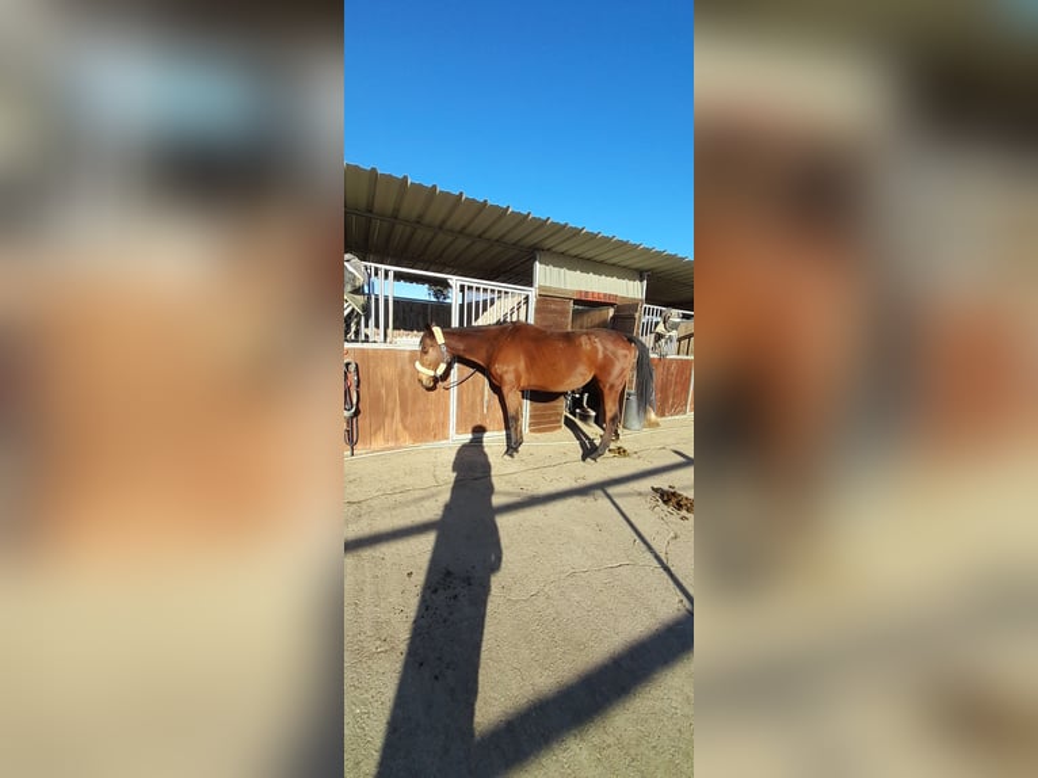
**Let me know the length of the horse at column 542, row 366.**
approx. 223 cm

